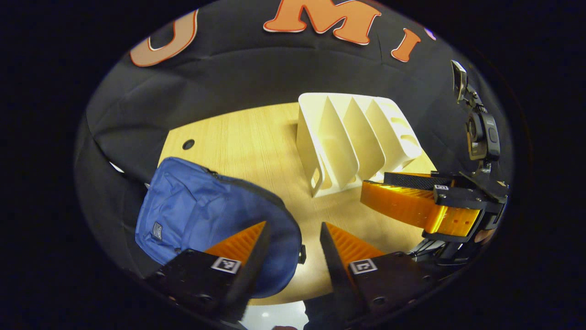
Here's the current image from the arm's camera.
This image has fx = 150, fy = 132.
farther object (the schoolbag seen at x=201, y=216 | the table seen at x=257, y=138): the table
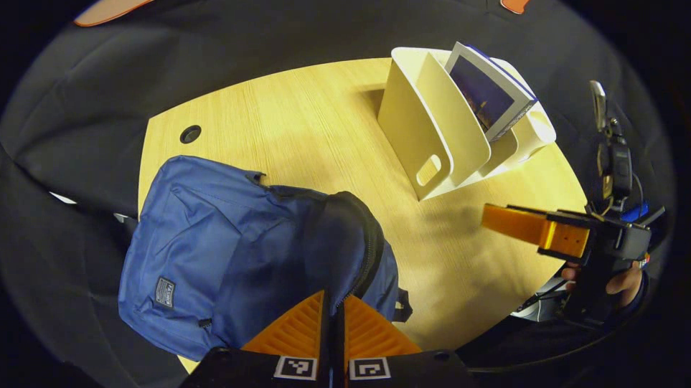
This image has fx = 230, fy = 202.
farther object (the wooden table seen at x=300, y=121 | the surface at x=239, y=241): the wooden table seen at x=300, y=121
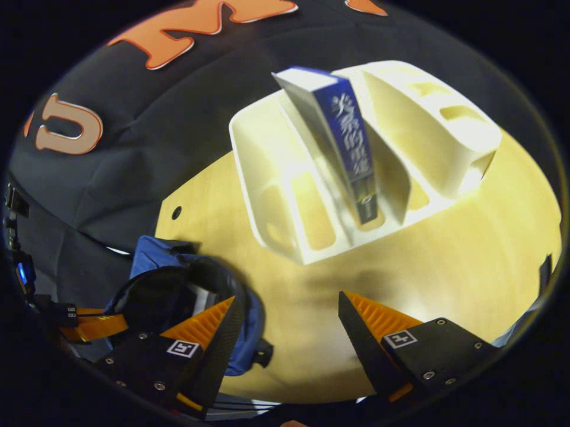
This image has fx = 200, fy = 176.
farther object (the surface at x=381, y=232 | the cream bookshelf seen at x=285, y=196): the cream bookshelf seen at x=285, y=196
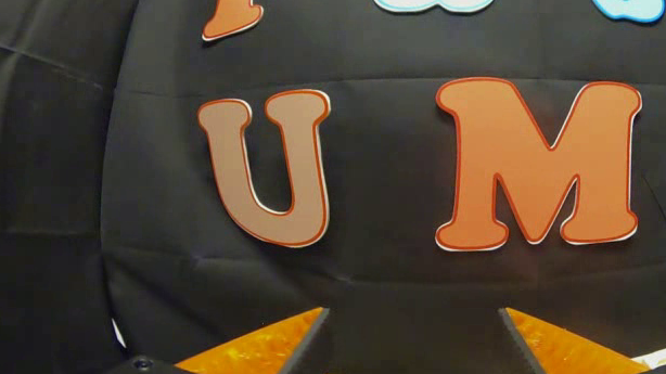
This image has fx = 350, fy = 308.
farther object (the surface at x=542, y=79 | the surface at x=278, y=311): the surface at x=278, y=311
